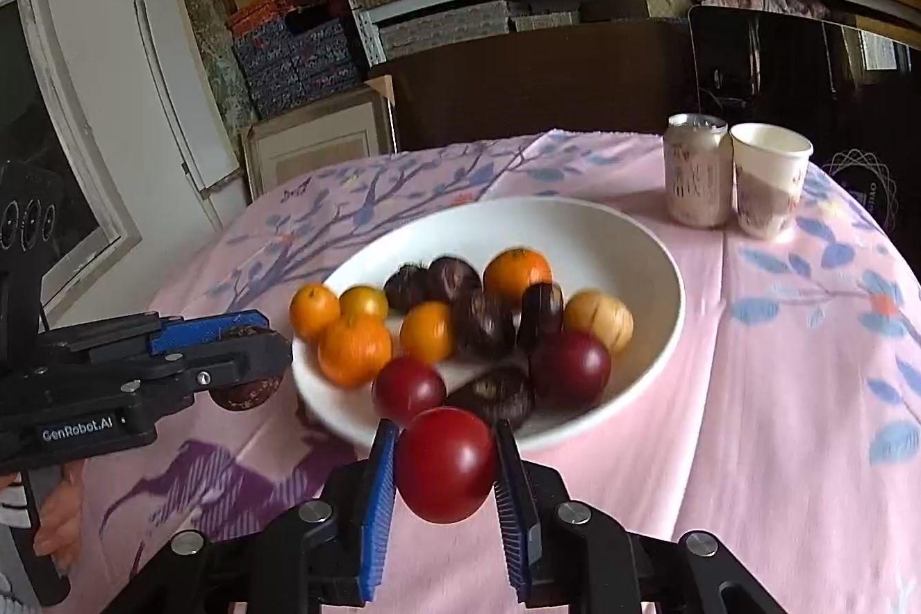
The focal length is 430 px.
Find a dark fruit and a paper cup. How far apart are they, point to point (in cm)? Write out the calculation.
Dark fruit: at (568, 366), depth ≈ 19.7 cm
Paper cup: at (769, 156), depth ≈ 23.1 cm
Gap across the image ≈ 23.1 cm
Depth gap = 23.1 - 19.7 = 3.4 cm
Total distance = √(gap across the image² + depth gap²) = √(23.1² + 3.4²) = 23.3 cm
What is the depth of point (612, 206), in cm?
38.0
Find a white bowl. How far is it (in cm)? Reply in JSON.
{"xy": [591, 244], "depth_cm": 31.2}
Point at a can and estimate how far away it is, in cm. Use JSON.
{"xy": [695, 140], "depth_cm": 27.8}
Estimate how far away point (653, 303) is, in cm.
24.2
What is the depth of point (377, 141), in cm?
120.8
